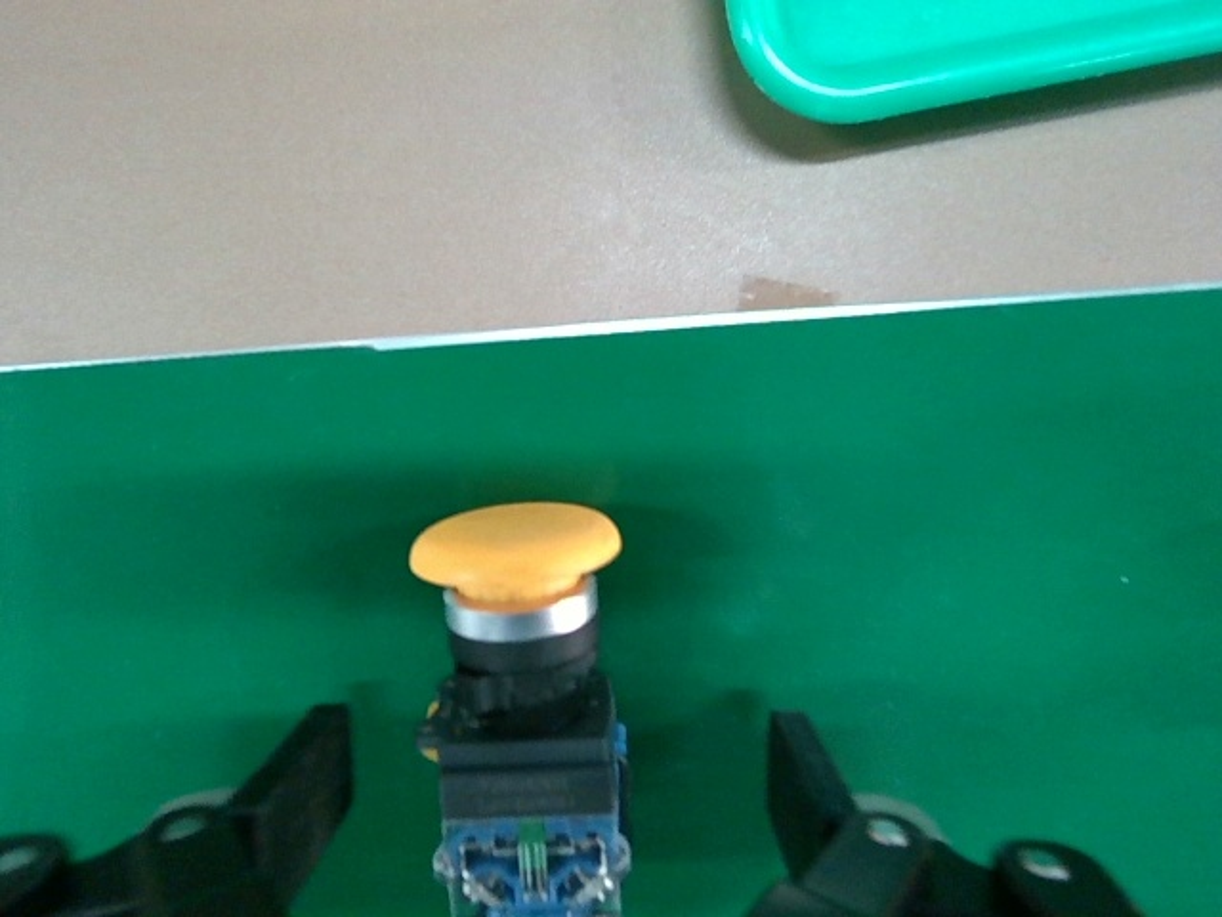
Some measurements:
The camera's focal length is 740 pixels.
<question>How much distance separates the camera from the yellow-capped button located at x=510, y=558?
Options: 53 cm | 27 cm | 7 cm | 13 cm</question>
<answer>13 cm</answer>
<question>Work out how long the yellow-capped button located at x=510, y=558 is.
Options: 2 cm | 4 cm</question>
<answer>4 cm</answer>
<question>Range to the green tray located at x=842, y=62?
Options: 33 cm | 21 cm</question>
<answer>21 cm</answer>
